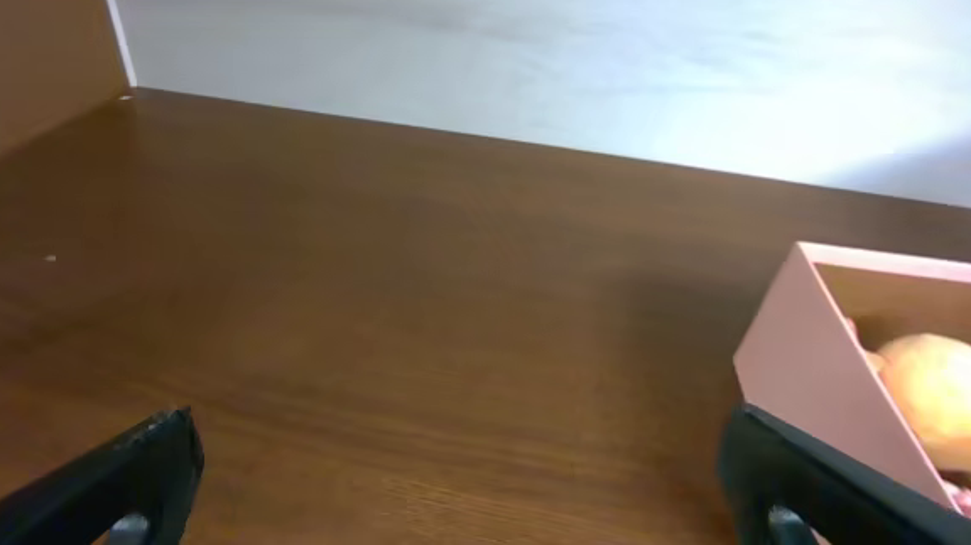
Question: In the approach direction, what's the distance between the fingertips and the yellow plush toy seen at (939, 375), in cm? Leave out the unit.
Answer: 14.4

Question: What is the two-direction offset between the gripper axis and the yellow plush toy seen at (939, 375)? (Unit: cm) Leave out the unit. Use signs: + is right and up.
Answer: [+23.8, -10.7]

